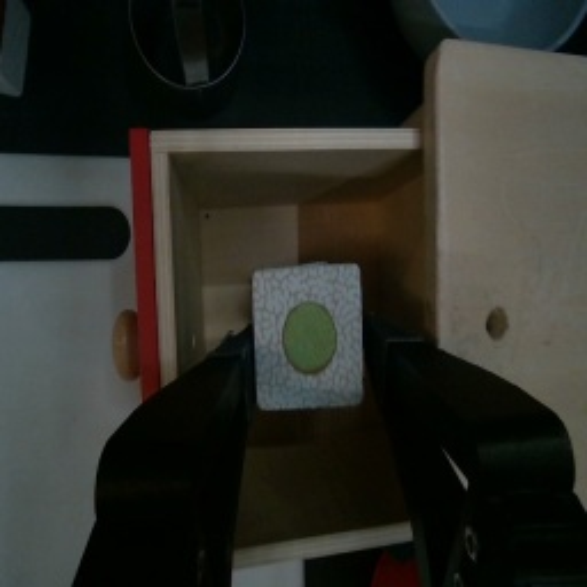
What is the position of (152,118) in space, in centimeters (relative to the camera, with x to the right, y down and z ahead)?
(-8.6, -7.9, 21.4)

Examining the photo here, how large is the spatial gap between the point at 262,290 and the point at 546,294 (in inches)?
3.61

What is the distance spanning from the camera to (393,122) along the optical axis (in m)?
0.244

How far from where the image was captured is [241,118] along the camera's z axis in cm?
22.4

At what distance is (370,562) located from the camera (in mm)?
239

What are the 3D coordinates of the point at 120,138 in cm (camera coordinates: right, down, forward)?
(-10.4, -6.9, 21.1)

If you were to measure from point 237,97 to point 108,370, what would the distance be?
0.482 ft

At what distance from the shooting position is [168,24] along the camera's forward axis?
0.715 feet

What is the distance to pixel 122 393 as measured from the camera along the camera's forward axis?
21.2 centimetres

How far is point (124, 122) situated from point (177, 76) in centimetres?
3.8

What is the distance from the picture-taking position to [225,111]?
0.730 ft

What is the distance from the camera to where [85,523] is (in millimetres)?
207

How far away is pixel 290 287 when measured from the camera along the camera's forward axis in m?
0.113

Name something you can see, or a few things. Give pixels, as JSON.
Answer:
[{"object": "sushi roll", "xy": [310, 335]}, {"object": "wooden box", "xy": [517, 276]}]
